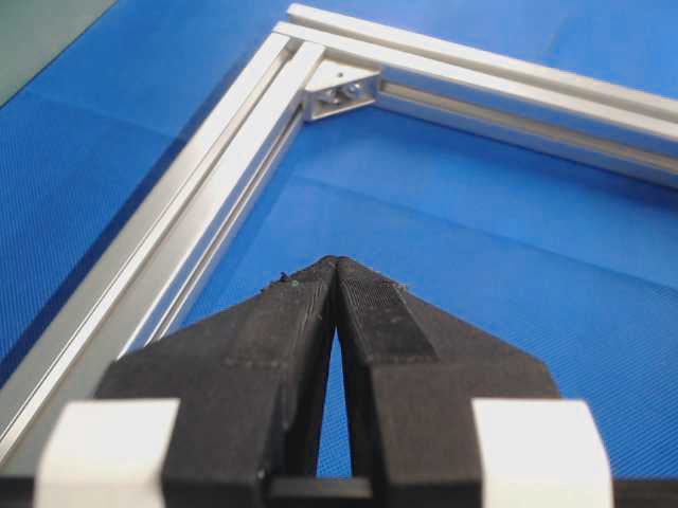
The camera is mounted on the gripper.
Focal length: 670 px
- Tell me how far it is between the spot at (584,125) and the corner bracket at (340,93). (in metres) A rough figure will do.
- 0.12 m
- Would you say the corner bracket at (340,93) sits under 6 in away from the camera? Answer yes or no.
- No
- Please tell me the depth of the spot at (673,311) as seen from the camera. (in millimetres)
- 281 mm
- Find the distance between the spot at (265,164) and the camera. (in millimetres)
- 318 mm
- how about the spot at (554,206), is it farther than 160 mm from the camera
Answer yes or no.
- Yes
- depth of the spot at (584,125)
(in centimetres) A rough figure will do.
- 32 cm
